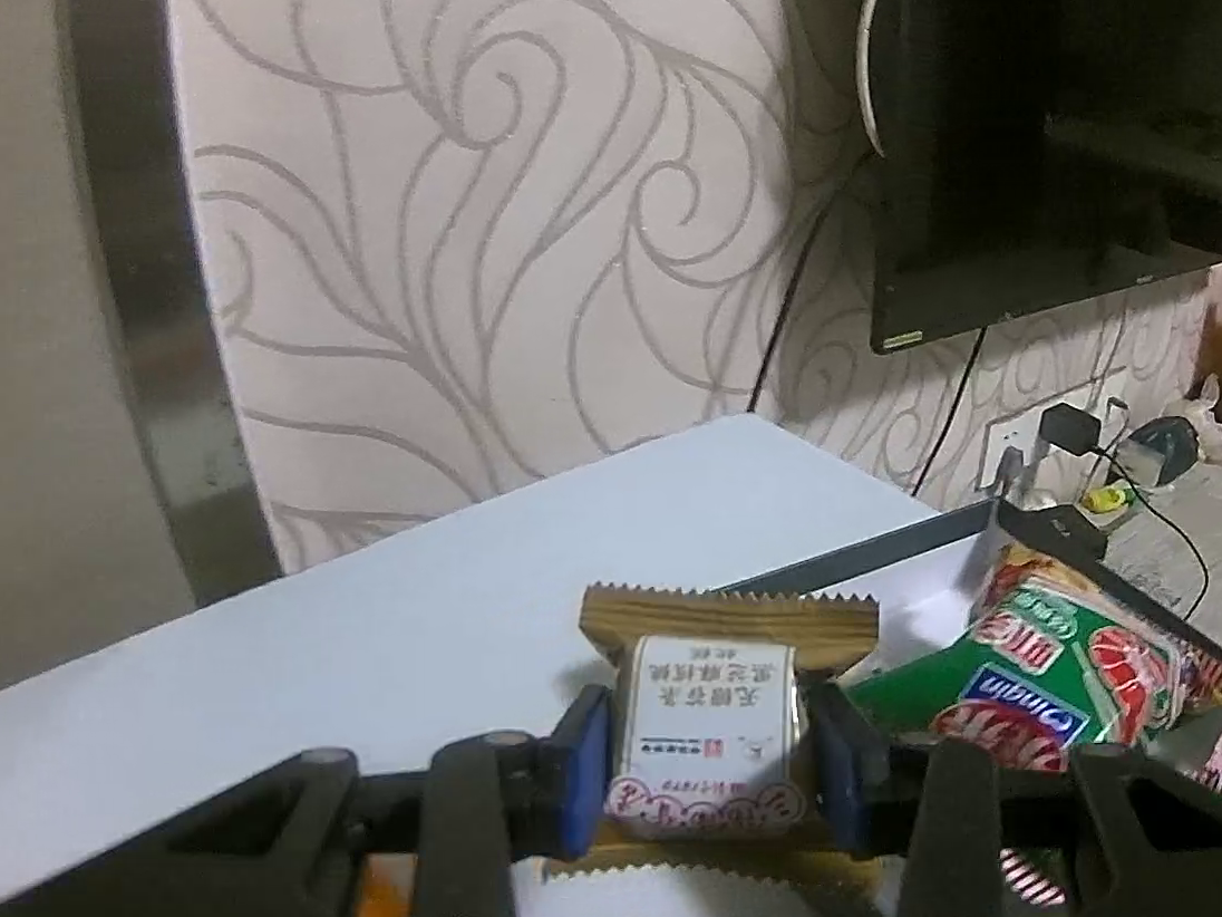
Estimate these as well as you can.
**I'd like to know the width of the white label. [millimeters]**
28 millimeters

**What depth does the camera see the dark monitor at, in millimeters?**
603 millimeters

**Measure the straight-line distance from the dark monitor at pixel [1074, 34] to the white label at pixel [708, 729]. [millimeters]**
731 millimeters

